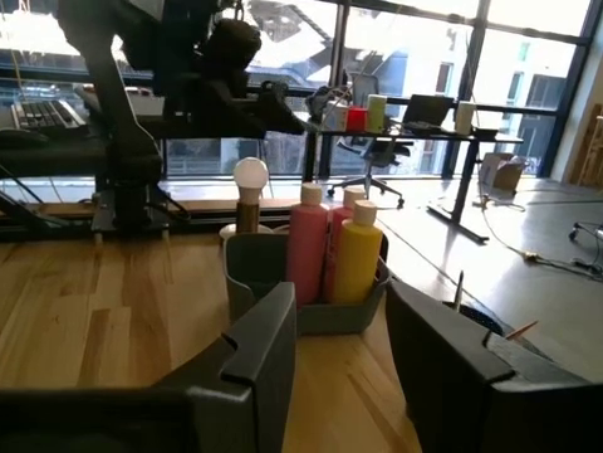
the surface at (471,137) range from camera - 9 feet.
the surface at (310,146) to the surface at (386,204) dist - 4 feet.
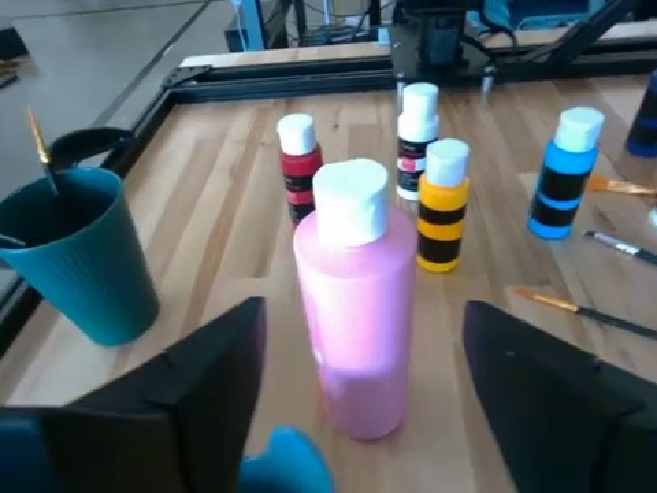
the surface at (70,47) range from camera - 13 feet.
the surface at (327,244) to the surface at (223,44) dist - 12 feet.
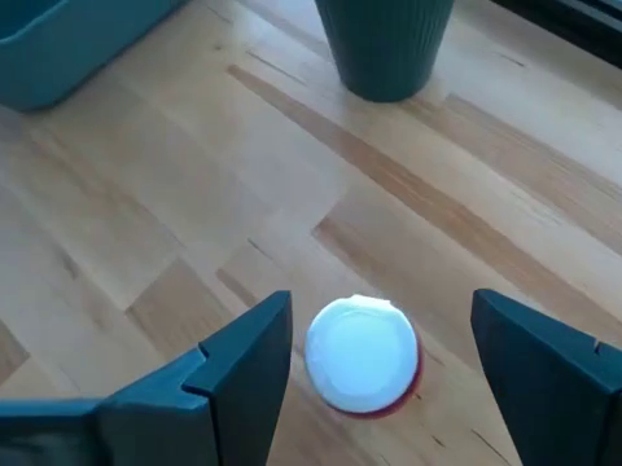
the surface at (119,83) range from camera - 1 foot.
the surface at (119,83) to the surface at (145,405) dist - 1 foot.
